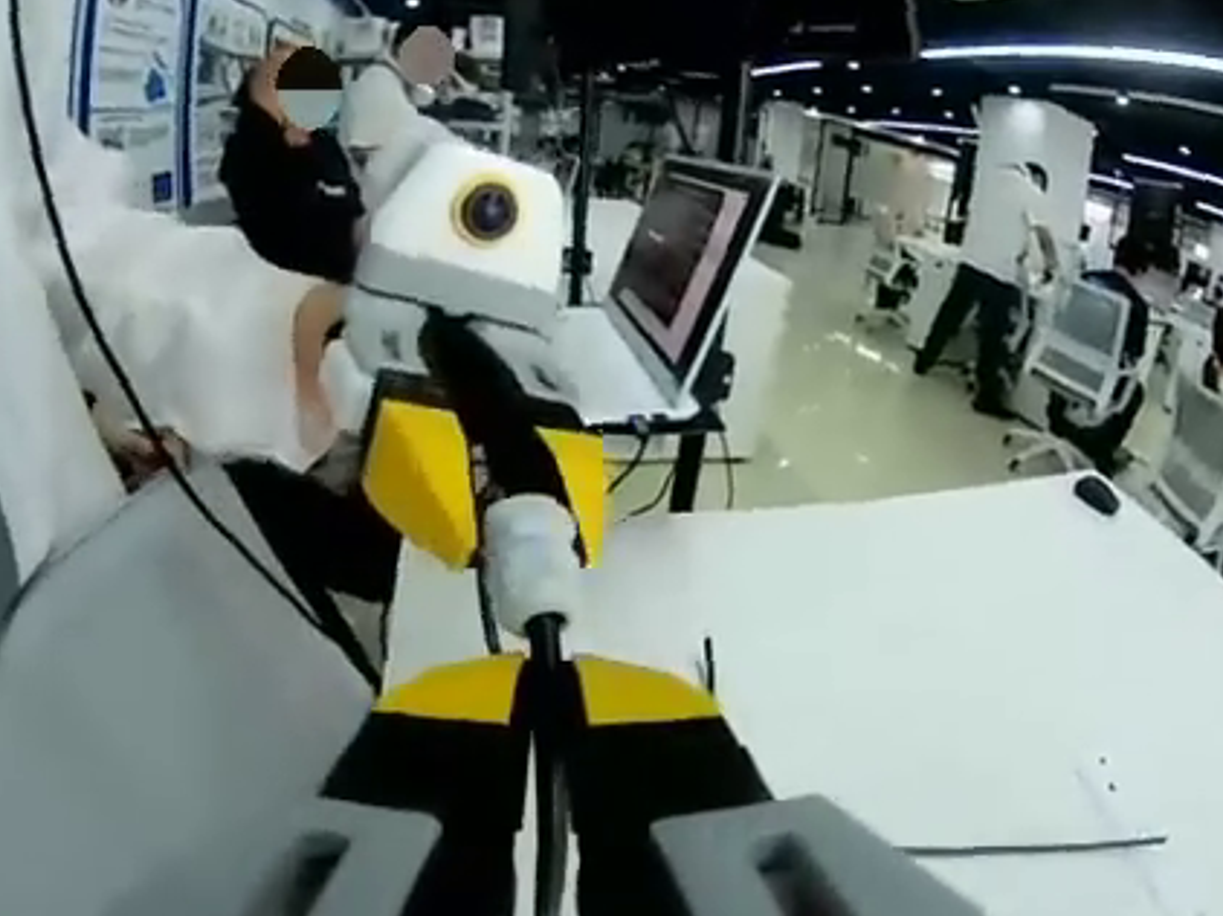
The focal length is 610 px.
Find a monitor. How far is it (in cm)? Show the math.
Position in the image: (708, 207)
Opposite edges: (642, 361), (724, 166)
Apparent size = sqrt((724 - 642)**2 + (361 - 166)**2) = 212 px
Physical size ~ 24.0 cm
Depth = focal length * physical size / apparent size = 610 * 24.0 / 212 = 69.1 cm
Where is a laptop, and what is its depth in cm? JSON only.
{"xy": [630, 352], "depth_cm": 73.1}
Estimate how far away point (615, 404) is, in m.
0.608
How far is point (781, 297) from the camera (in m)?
1.992
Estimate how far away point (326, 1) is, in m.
3.384
